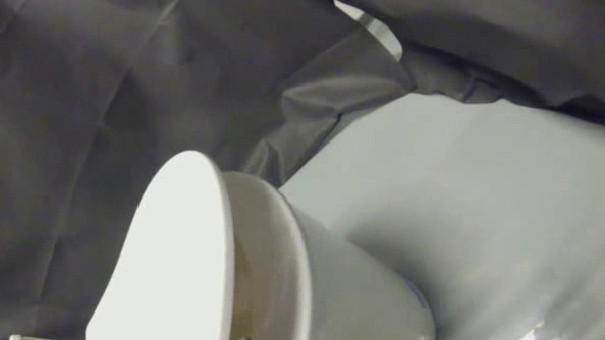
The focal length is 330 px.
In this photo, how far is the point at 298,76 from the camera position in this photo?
0.80m

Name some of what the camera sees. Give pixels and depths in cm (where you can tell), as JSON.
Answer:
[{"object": "black cloth wall", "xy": [35, 124], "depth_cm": 62.6}, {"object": "white toilet lid", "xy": [162, 298]}, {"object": "pale grey floor", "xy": [493, 216], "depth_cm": 41.9}]

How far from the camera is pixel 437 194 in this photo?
1.672ft

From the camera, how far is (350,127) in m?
0.75

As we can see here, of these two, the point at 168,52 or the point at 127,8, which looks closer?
the point at 127,8

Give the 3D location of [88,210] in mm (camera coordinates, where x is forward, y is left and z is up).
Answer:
(793, 610, -106)

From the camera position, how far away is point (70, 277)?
81.7 cm

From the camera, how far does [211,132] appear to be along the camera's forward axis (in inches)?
34.95

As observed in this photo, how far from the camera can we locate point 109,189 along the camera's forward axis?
0.81m

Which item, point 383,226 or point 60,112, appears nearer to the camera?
point 383,226

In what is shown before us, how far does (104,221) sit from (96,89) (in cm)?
45.2

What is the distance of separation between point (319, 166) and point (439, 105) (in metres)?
0.32

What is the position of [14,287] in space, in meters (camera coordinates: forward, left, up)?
(0.695, 0.935, -0.389)

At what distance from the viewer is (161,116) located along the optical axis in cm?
81.8

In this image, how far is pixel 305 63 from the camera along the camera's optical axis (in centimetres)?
77.3

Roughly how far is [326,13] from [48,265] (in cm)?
111.9

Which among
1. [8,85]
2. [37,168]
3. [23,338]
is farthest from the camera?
[37,168]

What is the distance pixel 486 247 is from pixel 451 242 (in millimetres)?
59
